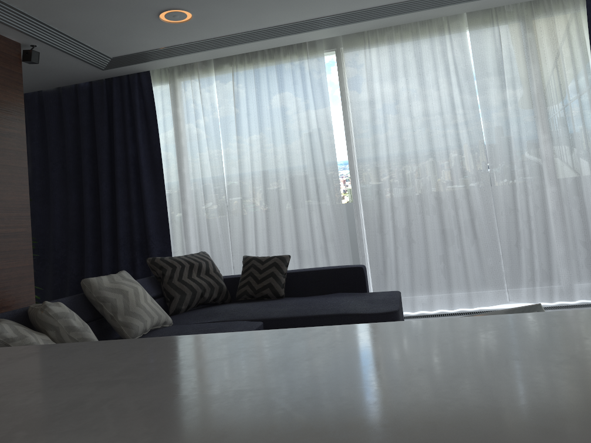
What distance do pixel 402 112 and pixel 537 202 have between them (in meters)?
1.36

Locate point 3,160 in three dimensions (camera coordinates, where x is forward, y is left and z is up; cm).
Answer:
(379, 216, 45)

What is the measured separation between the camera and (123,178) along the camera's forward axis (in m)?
5.16

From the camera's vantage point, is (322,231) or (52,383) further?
(322,231)

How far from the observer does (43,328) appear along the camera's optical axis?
7.82ft

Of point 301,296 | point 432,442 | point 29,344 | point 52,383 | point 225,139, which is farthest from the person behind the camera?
point 225,139

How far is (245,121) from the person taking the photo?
499cm

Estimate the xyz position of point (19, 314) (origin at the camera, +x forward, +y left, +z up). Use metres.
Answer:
(2.57, 1.34, -0.45)

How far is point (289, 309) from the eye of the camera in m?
3.50

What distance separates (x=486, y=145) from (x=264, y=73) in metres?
2.15

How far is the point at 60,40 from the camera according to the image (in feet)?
13.3

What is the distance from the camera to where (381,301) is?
3.55 meters

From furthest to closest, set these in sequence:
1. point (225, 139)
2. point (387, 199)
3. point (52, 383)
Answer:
point (225, 139) → point (387, 199) → point (52, 383)

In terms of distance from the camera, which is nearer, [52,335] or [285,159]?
[52,335]

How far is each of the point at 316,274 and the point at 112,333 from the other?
1.60 meters

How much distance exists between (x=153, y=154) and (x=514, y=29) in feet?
11.6

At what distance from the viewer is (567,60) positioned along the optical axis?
431 cm

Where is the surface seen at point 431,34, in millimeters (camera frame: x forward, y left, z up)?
(4506, -1218, 1669)

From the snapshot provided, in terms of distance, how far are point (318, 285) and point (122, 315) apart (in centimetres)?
164

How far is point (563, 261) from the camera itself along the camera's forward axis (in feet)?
14.2

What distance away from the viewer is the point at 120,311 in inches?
119

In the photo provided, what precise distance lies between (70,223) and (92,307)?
2452 mm
